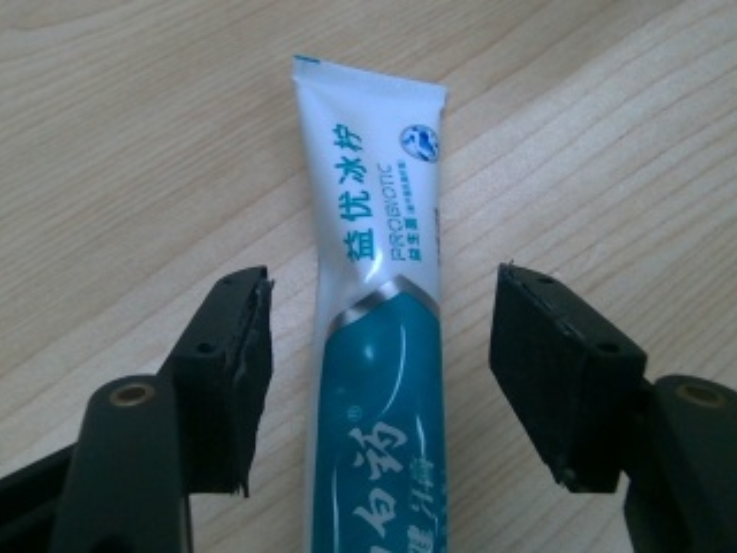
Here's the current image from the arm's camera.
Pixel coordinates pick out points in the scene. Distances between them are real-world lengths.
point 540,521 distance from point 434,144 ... 10.3 centimetres
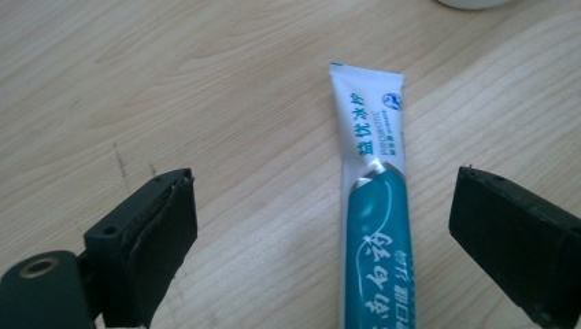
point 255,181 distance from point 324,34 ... 11.0 centimetres
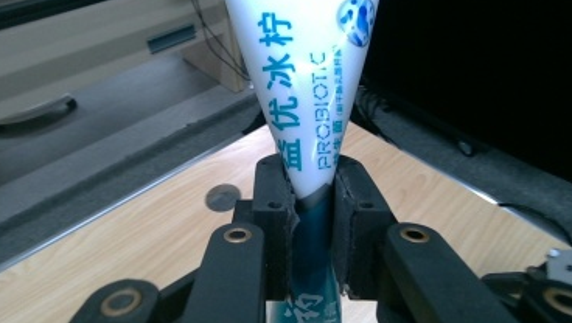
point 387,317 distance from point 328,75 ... 5.6 centimetres
